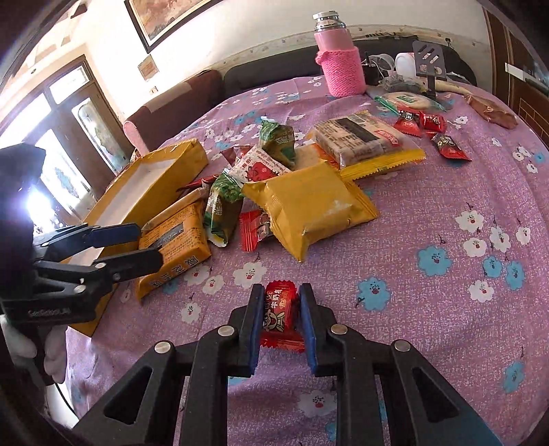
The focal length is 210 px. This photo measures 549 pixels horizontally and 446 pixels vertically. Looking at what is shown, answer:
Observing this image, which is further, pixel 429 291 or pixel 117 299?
pixel 117 299

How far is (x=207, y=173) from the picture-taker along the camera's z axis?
0.28 meters

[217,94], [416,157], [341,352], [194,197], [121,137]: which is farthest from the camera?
[121,137]

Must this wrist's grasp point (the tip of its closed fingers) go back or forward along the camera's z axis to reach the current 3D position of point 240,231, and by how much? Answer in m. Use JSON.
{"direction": "forward", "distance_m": 0.056}

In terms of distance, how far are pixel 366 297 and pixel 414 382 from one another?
72 millimetres

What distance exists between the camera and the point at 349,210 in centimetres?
13.7

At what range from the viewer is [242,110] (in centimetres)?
46.6

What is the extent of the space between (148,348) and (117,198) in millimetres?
362

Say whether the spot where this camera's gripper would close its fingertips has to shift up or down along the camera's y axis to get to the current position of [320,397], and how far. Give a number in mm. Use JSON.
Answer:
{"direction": "down", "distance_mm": 48}

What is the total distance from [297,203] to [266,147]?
84mm

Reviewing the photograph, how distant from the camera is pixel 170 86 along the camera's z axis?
67.53 inches

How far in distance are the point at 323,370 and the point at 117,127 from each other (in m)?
3.80

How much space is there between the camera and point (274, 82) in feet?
4.06

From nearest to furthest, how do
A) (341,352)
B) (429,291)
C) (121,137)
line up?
(341,352)
(429,291)
(121,137)

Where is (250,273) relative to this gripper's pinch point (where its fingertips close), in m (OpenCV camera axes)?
(-0.023, -0.008, 0.025)

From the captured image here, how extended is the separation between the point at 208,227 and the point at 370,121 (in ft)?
0.62

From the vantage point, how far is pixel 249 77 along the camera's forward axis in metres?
1.27

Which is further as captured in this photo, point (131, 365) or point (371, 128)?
point (371, 128)

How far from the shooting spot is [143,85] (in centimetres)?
173.6

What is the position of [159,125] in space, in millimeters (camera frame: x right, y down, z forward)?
(-836, -768, 1145)

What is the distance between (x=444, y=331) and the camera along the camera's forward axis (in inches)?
3.31

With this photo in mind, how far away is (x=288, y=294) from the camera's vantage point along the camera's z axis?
0.371ft

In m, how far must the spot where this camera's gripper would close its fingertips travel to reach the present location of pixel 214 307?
0.05

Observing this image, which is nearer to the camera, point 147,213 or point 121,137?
point 147,213

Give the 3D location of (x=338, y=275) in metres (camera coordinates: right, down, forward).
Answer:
(0.038, 0.025, 0.132)

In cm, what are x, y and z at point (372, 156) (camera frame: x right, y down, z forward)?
(7.1, -6.1, 14.4)
